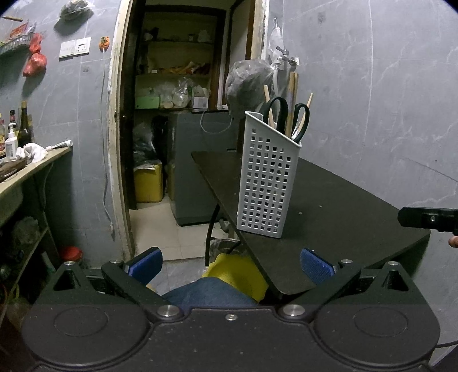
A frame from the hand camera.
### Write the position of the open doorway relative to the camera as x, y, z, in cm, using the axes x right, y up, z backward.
(-34.9, 59.2, -137.4)

